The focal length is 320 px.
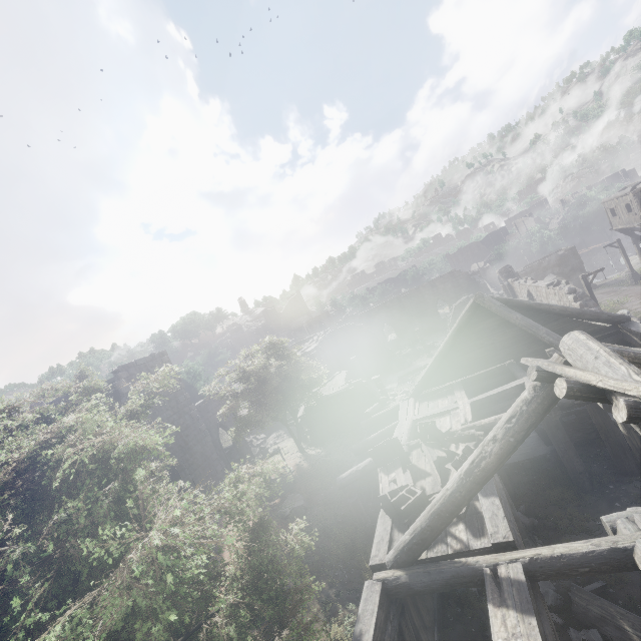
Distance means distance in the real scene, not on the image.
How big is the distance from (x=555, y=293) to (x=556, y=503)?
14876mm

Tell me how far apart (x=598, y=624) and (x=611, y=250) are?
82002 mm

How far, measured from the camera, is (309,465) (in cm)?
1789

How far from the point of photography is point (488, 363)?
13.8 metres

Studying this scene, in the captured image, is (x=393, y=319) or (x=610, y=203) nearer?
(x=610, y=203)

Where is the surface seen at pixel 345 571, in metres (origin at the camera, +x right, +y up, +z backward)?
(0.77, -7.91, -10.11)

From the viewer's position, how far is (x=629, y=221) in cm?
2900

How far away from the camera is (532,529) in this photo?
33.6 ft

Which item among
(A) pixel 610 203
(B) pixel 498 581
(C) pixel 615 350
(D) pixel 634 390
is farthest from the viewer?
(A) pixel 610 203

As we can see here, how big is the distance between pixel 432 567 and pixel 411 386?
23.9m

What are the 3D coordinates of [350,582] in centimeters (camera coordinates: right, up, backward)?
(91, -808, -989)

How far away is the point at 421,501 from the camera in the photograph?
736 cm

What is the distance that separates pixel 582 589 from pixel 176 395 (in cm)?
2110

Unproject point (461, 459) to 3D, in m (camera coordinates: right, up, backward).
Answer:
(3.33, -3.28, -7.57)

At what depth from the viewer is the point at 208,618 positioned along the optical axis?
5.22m

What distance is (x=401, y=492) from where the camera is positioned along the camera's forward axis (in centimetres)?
773

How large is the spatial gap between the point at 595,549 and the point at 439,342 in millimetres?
35030

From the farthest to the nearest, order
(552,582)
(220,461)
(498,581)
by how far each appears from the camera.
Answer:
(220,461)
(552,582)
(498,581)

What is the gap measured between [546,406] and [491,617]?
320 centimetres

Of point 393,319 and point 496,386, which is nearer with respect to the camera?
point 496,386

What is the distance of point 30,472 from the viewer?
6.50m

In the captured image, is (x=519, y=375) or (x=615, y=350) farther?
(x=519, y=375)

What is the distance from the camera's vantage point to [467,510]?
673 centimetres
